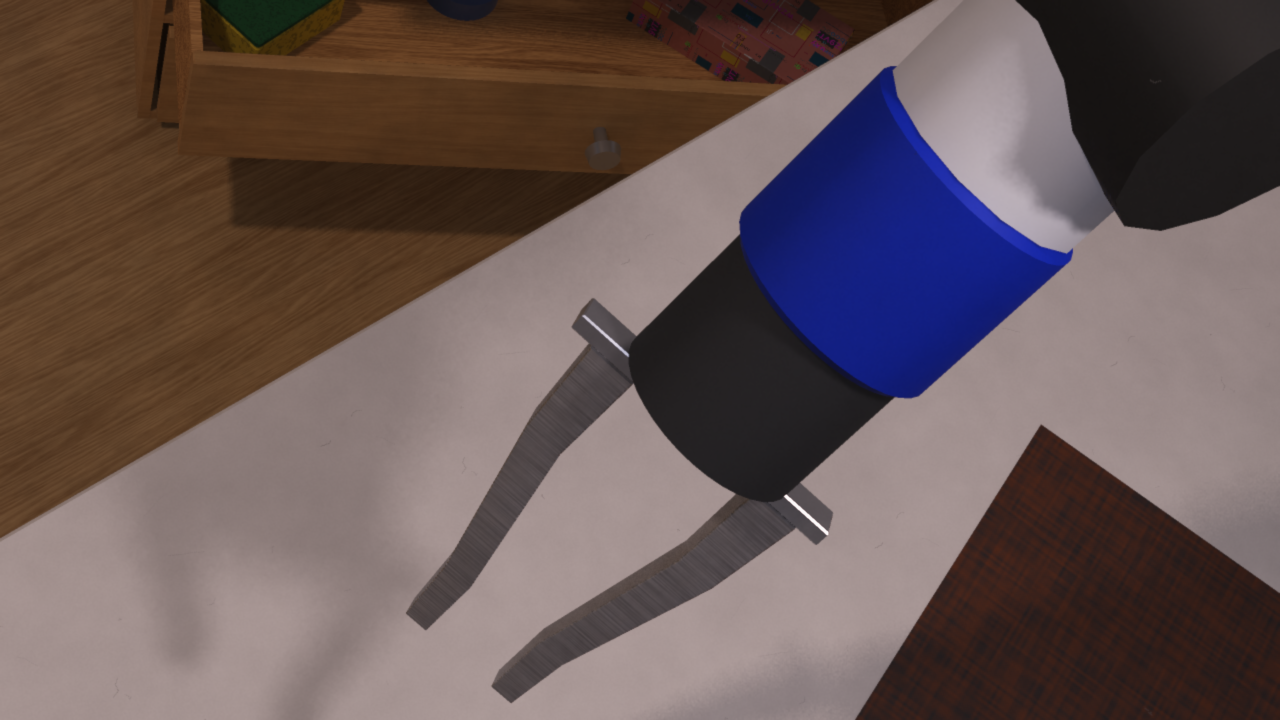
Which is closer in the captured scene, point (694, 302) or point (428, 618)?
point (694, 302)

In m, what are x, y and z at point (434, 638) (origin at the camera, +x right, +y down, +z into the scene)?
(-0.079, 0.108, 0.817)

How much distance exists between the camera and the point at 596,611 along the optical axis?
65.9 cm

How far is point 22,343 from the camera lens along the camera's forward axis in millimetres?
1579

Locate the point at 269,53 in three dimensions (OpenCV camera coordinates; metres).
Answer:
(-0.278, -0.230, 1.589)

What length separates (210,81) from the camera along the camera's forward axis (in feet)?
4.844

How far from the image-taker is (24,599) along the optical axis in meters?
0.779

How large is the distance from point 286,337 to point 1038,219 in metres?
1.156

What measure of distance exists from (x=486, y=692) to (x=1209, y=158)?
0.388 m

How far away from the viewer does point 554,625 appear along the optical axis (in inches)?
26.52

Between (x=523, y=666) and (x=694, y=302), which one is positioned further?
(x=523, y=666)

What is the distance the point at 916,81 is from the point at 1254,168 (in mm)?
91

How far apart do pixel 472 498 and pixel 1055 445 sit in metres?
0.272

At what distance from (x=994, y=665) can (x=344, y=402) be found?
11.42 inches

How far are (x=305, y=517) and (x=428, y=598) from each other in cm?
17.1

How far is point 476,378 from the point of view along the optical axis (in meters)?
0.883

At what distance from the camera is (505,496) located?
64.9 centimetres

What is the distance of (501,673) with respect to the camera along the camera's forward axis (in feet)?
2.235

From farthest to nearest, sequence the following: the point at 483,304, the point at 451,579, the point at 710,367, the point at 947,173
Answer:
the point at 483,304 > the point at 451,579 > the point at 710,367 > the point at 947,173

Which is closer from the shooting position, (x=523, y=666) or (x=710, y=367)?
(x=710, y=367)

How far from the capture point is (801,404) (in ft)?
1.930

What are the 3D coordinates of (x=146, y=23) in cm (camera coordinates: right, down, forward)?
(-38.3, -26.1, 164.3)

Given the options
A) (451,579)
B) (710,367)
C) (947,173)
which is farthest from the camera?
(451,579)
